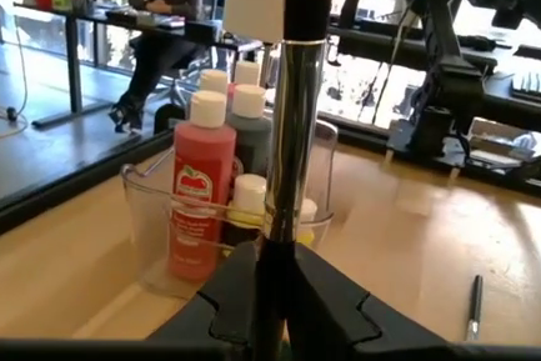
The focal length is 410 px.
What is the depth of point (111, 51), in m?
3.851
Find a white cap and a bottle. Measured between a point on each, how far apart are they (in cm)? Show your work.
White cap: pixel (208, 104), depth ≈ 30.4 cm
Bottle: pixel (246, 119), depth ≈ 34.6 cm
Offset across the image ≈ 3.1 cm
Depth offset = 34.6 - 30.4 = 4.2 cm
Distance = sqrt(offset across the image^2 + depth offset^2) = sqrt(3.1^2 + 4.2^2) = 5.2 cm
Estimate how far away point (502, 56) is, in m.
1.046
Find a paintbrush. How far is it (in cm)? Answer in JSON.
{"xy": [291, 130], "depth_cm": 8.2}
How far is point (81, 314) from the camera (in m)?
0.321
